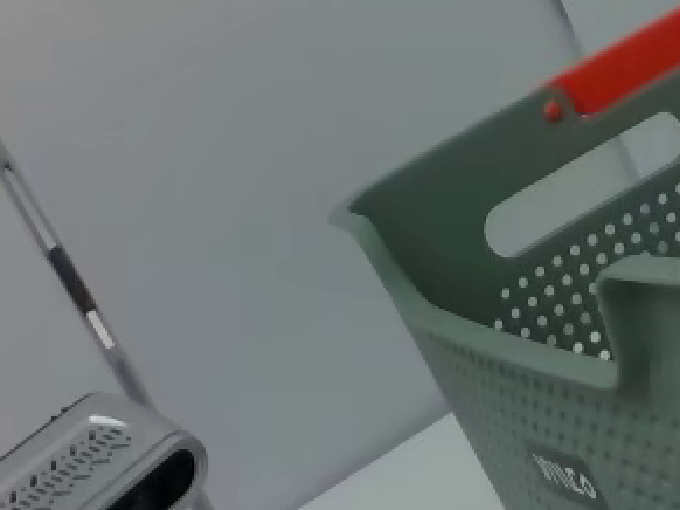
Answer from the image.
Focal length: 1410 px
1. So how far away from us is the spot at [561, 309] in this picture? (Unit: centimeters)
65.9cm
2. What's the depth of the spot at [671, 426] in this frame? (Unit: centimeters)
38.0cm
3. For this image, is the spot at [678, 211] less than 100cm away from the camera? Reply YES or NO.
YES
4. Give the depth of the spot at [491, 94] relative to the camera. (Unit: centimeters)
92.5cm
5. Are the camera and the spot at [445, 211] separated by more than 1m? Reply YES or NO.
NO
